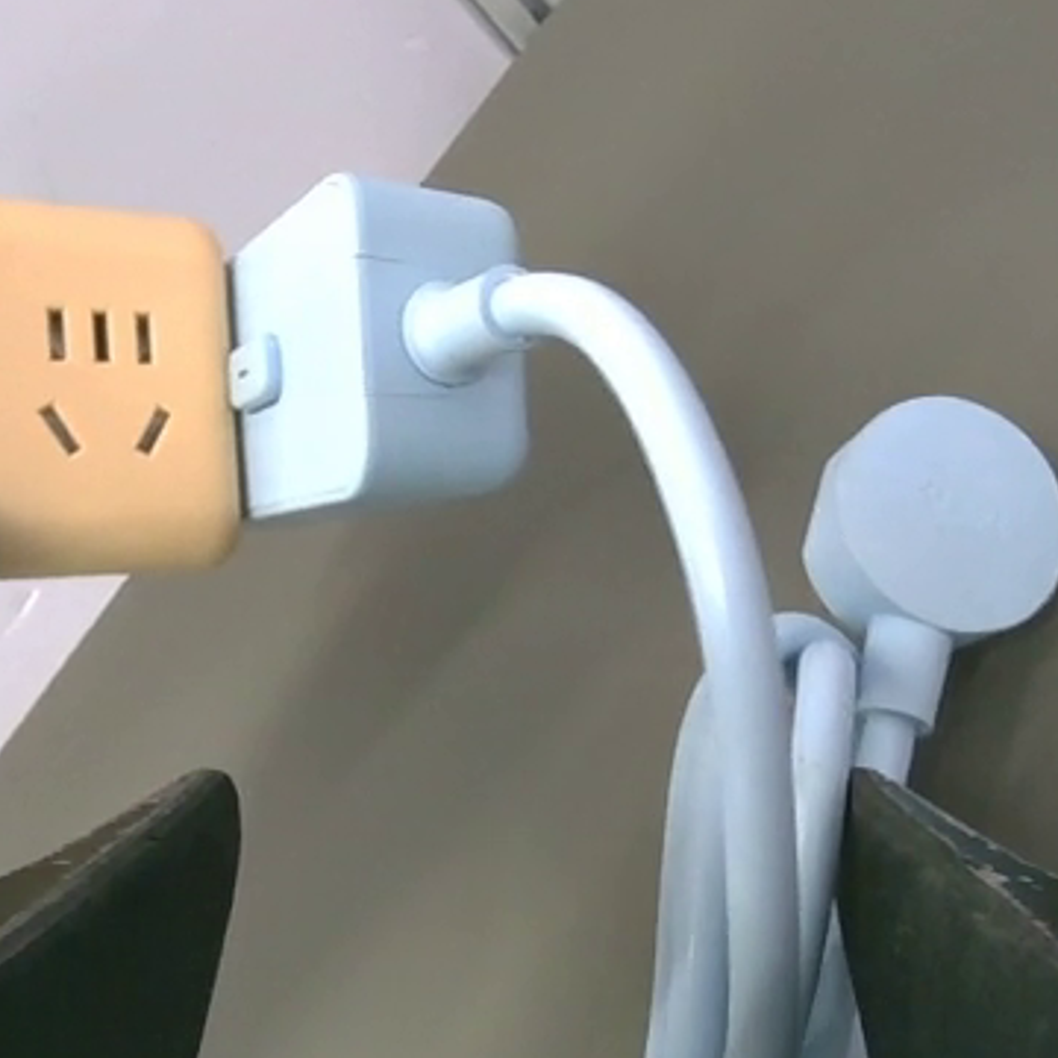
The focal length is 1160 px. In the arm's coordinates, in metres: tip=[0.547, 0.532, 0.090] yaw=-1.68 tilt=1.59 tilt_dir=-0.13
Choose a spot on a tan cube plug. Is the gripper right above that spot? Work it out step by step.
Tan cube plug: pixel (22, 351)
Spot straight below the gripper: (746, 946)
Error right in the image: about -0.039 m
Error up in the image: about 0.054 m
Image right, in the arm's axes = (cos(yaw), sin(yaw)) = (cos(-1.68), sin(-1.68)) = (-0.109, -0.994)
Image up, in the arm's axes = (-sin(yaw), cos(yaw)) = (0.994, -0.109)
Move = error right * image right + error up * image up = -0.039 * (-0.109, -0.994) + 0.054 * (0.994, -0.109) = (0.058, 0.033) m
Goal = tip + move = (0.547, 0.532) + (0.058, 0.033) = (0.605, 0.565) m
Length of the move = sqrt(0.058^2 + 0.033^2) = 0.067 m
Lined up (within 0.02 m)? 0.067 >= 0.02, so no
